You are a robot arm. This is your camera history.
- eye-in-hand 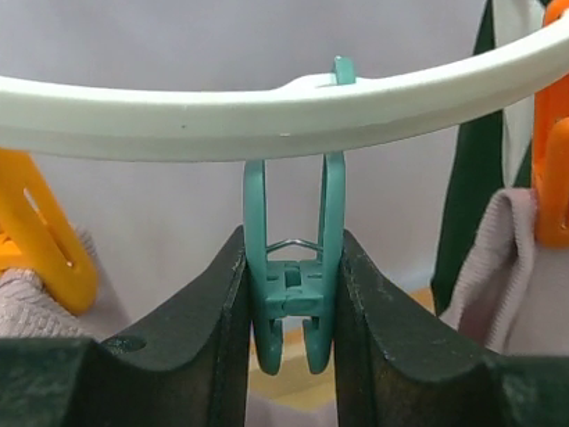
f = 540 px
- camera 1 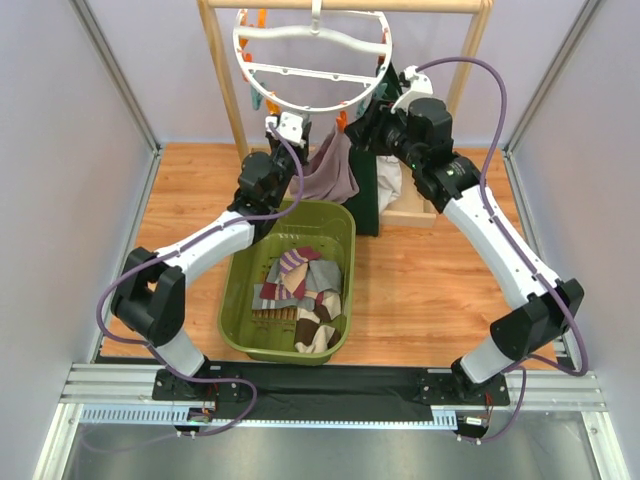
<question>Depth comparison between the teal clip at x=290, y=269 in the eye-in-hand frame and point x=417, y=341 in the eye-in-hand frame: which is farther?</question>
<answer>teal clip at x=290, y=269 in the eye-in-hand frame</answer>
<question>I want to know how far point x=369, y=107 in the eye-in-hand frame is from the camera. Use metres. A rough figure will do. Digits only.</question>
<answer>0.11</answer>
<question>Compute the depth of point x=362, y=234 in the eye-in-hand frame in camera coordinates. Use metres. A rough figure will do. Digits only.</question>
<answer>0.56</answer>
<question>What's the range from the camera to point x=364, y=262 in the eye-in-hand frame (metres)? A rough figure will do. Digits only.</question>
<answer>0.12</answer>
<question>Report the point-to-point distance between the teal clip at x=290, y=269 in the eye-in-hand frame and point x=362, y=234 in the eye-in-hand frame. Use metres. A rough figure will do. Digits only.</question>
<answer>0.45</answer>
